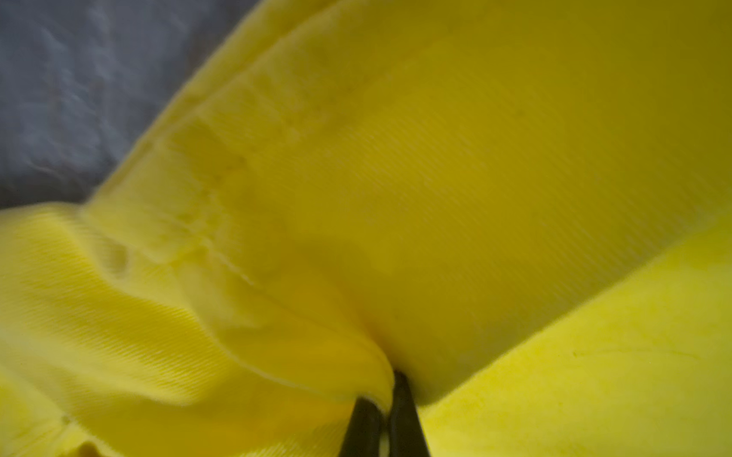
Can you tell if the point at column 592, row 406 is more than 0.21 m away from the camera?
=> No.
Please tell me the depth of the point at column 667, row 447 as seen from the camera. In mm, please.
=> Approximately 97 mm.
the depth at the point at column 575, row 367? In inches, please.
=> Approximately 3.6 in.
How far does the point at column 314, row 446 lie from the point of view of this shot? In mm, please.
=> Close to 94 mm.
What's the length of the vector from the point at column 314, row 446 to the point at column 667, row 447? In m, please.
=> Around 0.124 m, point to point.
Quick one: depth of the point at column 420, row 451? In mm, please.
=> 63 mm, roughly.
